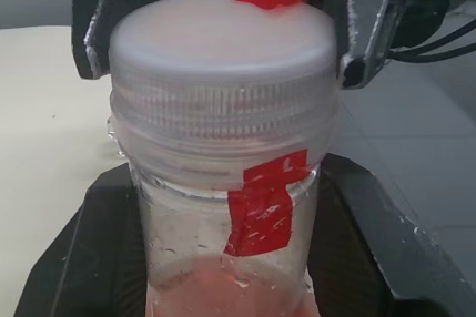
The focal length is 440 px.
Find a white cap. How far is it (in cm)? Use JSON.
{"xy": [225, 77], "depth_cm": 5.6}
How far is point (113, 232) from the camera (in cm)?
6.5
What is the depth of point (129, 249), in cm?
6.5
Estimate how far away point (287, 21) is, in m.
0.07
